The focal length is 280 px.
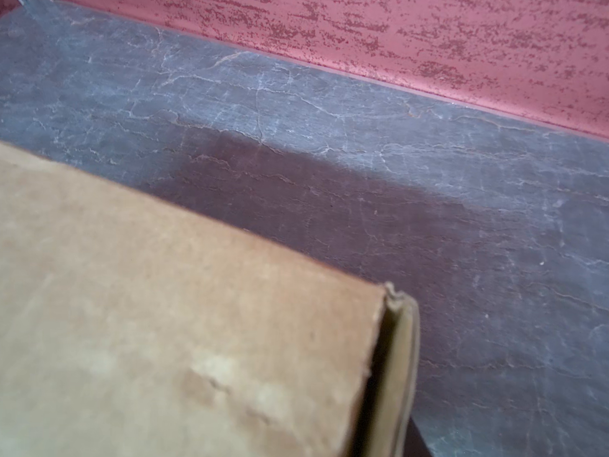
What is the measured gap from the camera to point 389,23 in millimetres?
287

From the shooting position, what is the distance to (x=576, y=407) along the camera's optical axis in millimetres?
158

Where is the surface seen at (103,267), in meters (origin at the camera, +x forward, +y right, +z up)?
(0.084, -0.054, -0.010)

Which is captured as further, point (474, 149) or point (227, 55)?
point (227, 55)

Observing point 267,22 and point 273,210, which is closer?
point 273,210

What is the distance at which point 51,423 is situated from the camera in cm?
6.9

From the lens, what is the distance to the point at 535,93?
0.864 feet

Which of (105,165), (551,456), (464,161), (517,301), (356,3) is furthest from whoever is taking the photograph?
(105,165)

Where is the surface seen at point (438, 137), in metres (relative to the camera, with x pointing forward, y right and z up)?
(0.268, 0.134, 0.085)

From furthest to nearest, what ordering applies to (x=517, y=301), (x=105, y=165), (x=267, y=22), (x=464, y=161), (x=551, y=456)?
(x=267, y=22)
(x=105, y=165)
(x=464, y=161)
(x=517, y=301)
(x=551, y=456)

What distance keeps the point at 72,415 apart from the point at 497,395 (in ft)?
0.686

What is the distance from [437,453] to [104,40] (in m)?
0.593

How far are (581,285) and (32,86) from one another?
2.073ft

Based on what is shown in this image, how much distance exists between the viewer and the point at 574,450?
5.91 inches

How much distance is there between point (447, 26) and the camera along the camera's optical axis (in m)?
0.260

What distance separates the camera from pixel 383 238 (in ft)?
0.752

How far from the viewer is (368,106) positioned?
0.987ft

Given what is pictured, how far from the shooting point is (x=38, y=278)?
8.5 cm

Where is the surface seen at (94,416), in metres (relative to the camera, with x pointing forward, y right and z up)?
(0.069, -0.047, -0.040)

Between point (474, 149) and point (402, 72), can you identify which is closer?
point (474, 149)

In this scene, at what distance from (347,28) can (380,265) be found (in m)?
0.260

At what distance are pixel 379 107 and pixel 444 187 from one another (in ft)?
0.372

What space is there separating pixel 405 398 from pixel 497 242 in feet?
0.627
